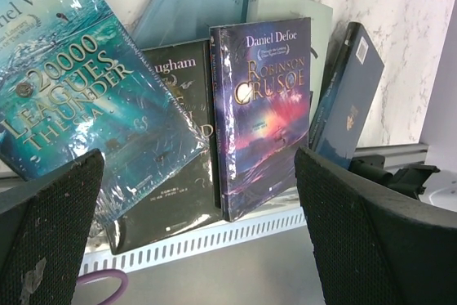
A caption banner slides in from one edge of the photo. From which edge, bottom or top, must it come to cover the black book at (184,204) before the navy book at (259,59)?
=> bottom
If the arm adds an item to the right end of the row formed by the navy book at (259,59) and the black book at (184,204), which one does it go next to, the black book at (184,204) or the navy book at (259,59)?
=> the navy book
